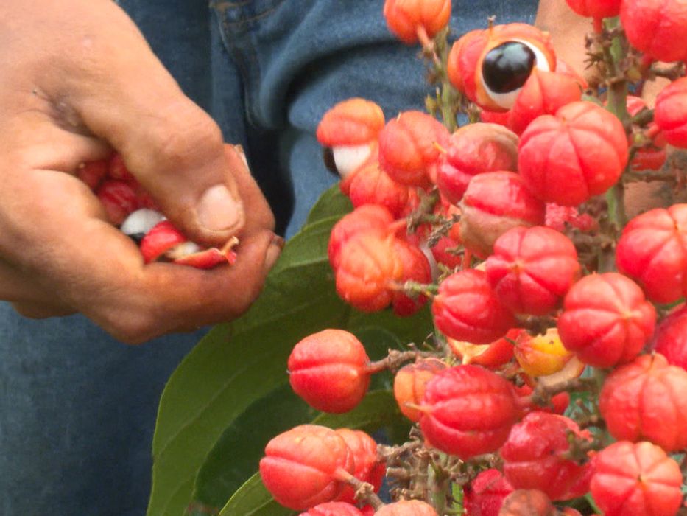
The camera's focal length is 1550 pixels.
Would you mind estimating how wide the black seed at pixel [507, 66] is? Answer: Best guess: 1.2 centimeters.
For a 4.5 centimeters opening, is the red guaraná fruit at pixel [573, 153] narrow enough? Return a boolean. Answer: true
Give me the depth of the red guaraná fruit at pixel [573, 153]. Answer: Looks like 30.2 centimeters.
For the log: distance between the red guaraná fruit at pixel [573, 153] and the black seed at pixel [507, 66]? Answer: Just about 4.6 centimeters.
